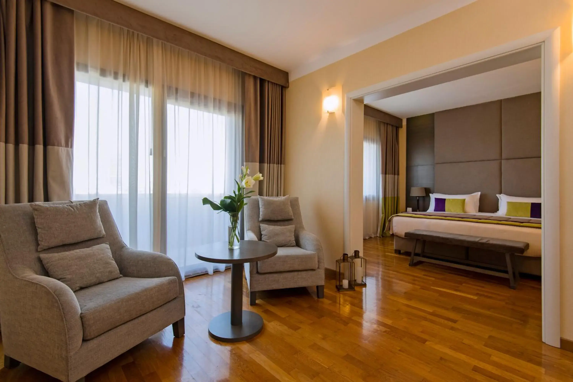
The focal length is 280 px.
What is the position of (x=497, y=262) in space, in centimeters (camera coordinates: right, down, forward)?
(274, 92, 357)

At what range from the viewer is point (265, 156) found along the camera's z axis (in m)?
3.87

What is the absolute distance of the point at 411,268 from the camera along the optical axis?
379 cm

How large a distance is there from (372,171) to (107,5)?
5.12 m

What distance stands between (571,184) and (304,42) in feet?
9.11

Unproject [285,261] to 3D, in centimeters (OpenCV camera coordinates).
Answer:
(-1, 67, 262)

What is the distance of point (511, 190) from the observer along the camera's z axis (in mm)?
4797

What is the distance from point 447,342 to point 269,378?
1.31 meters

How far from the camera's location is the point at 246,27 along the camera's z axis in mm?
2945

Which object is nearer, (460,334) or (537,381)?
(537,381)

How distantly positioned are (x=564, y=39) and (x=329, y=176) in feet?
7.43

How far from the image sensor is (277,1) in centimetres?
251

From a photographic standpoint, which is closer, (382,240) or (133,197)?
(133,197)

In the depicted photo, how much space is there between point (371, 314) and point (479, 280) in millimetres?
1854

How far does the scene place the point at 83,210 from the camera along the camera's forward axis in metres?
2.00

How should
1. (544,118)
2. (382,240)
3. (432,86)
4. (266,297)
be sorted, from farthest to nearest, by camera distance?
(382,240), (432,86), (266,297), (544,118)

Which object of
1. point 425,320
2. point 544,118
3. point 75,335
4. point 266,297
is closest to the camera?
point 75,335

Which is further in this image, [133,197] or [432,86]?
[432,86]

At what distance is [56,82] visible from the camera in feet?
7.61

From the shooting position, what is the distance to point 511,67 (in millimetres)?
3670

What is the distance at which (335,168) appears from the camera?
135 inches

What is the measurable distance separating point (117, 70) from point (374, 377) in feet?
11.1

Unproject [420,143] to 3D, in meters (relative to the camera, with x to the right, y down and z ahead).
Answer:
(3.00, -1.07, 6.16)
